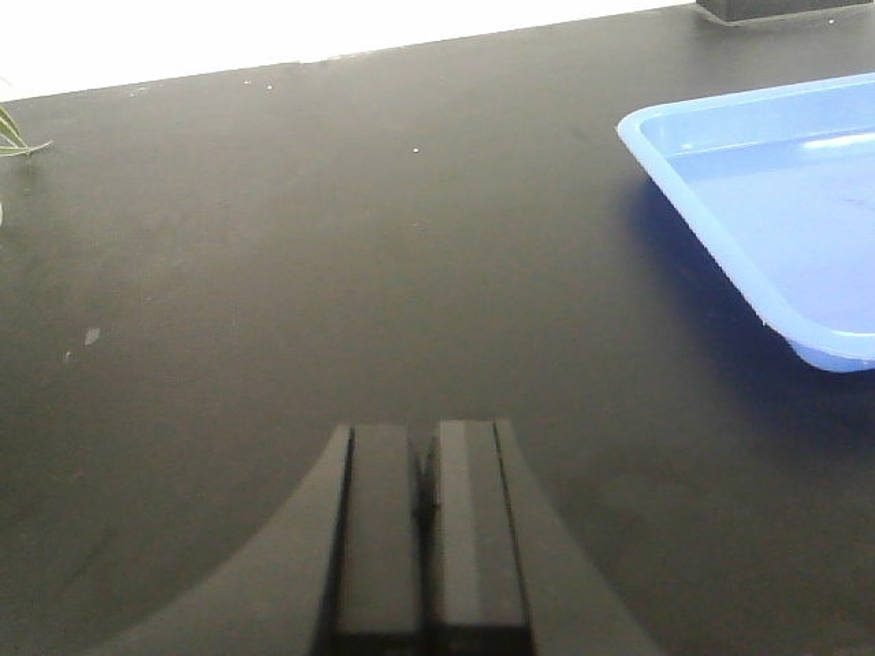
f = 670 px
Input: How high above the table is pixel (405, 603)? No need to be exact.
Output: Its height is 137 millimetres.
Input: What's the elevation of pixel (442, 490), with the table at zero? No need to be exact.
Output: It's 133 millimetres up.
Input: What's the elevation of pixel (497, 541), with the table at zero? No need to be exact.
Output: It's 136 millimetres up.
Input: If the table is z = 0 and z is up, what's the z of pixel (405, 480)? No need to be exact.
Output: Its height is 133 millimetres.
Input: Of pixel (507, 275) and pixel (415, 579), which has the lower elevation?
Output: Pixel (507, 275) is lower.
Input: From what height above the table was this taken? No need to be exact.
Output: It's 209 millimetres up.
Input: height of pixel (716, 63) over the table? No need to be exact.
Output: It's 0 millimetres up.
